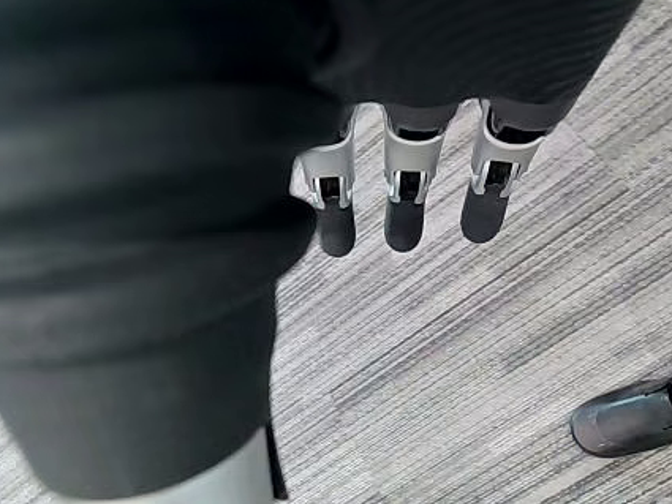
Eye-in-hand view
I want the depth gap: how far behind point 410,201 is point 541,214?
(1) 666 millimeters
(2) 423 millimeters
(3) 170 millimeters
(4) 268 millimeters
2
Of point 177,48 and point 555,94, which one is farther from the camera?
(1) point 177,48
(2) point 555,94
2
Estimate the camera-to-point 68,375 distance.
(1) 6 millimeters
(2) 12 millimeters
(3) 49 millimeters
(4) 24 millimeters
3
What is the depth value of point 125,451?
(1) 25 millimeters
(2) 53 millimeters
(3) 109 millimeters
2
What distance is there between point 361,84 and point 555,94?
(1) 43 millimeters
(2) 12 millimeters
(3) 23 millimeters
1
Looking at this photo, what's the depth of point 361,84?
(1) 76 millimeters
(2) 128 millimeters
1
